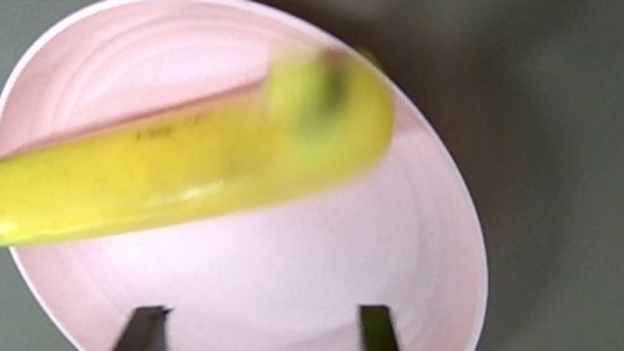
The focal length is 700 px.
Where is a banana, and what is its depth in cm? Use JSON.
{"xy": [284, 138], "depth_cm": 20.4}
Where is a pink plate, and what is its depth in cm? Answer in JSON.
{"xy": [263, 286], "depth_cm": 28.5}
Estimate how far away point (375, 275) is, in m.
0.264
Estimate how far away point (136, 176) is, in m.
0.232
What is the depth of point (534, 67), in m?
0.220
